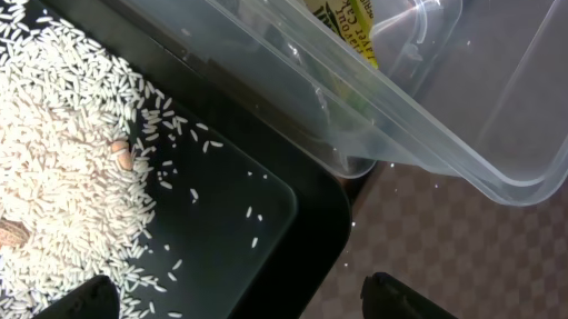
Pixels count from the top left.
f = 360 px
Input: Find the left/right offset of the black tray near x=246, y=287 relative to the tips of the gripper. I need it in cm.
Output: right by 0.6 centimetres
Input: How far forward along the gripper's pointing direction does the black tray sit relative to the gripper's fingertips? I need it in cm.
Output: 8.2 centimetres
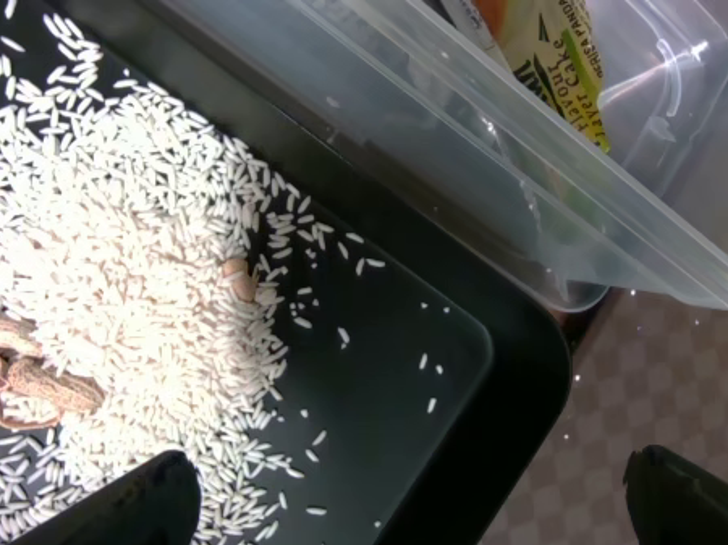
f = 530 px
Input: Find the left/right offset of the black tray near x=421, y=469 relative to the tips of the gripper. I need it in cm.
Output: right by 0.6 centimetres
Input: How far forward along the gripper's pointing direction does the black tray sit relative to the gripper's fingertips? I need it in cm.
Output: 8.2 centimetres
